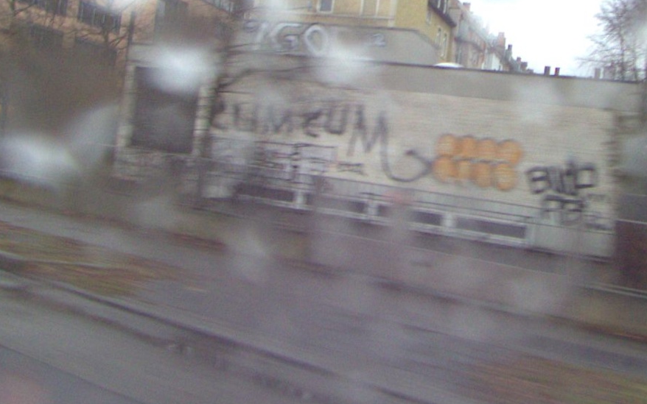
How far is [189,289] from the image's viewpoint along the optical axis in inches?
339

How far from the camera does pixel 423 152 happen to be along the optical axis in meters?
23.4

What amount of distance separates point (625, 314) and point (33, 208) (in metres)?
11.0

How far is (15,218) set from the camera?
41.7ft

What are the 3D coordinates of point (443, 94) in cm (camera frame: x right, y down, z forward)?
(389, -333, 2307)

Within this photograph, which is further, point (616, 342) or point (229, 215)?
point (229, 215)

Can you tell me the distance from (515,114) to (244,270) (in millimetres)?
14469

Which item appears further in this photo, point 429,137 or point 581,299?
point 429,137

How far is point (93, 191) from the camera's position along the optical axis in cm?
1385

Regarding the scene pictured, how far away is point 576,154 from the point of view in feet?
70.2

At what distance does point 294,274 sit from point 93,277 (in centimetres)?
275

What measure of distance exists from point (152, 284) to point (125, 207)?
15.5ft

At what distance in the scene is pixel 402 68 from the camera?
23.6 meters

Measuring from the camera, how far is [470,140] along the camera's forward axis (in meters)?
22.7

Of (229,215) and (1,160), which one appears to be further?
(1,160)

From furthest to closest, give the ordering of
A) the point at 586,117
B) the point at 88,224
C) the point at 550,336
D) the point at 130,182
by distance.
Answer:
the point at 586,117, the point at 130,182, the point at 88,224, the point at 550,336

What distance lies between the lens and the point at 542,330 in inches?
332

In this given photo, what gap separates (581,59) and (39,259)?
50.3 metres

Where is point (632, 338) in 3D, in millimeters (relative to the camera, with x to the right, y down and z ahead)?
(3590, 1525, 8270)

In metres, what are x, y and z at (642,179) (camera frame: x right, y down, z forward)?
(7.46, -0.49, 16.53)

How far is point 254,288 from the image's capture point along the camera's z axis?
9.01m

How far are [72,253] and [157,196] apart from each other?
4.00 meters

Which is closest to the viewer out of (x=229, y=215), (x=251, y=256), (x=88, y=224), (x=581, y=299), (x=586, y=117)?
(x=581, y=299)
